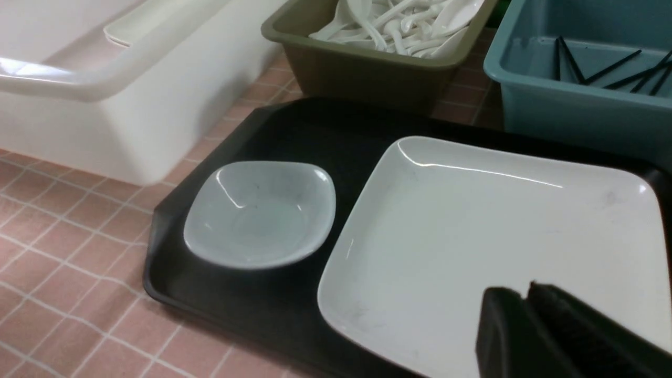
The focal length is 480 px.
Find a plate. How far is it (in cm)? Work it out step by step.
Location: (260, 217)
Edge pixels: (189, 211), (333, 219)
Size in the image = √((333 − 189)² + (219 − 211)²) = 144 px
Real size ≈ 12.6 cm
Depth = focal length × real size / size in the image = 480 × 12.6 / 144 = 42.0 cm
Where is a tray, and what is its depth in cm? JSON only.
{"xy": [334, 134], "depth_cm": 52.3}
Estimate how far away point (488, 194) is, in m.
0.45
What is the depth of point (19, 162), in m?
0.53
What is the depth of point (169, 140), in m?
0.49
